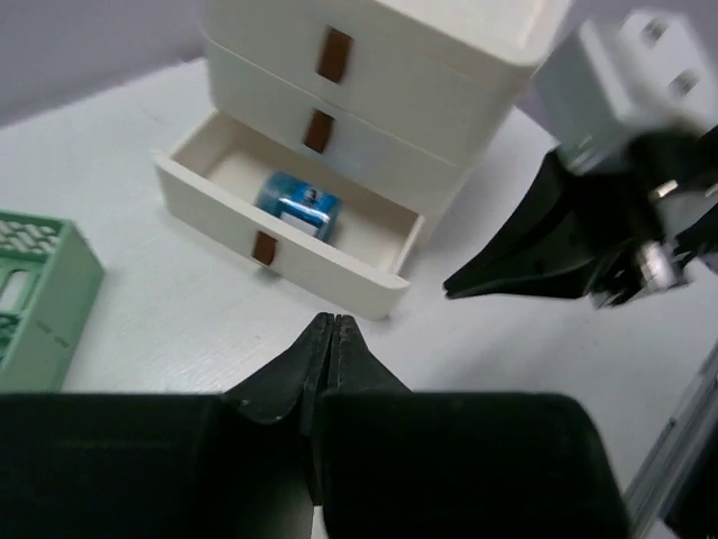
I'd like to know the width of the brown handle at pixel column 338, row 44.
1) 34 mm
2) 21 mm
Answer: 2)
Please, the length of the brown handle at pixel column 338, row 44?
1) 66 mm
2) 17 mm
3) 34 mm
4) 128 mm
Answer: 3)
Find the distance between the bottom drawer at pixel column 236, row 176 and the organizer at pixel column 373, row 100.
1) 211 mm
2) 101 mm
Answer: 1)
closer one? the brown handle at pixel column 338, row 44 / the bottom drawer at pixel column 236, row 176
1) the bottom drawer
2) the brown handle
Answer: 2)
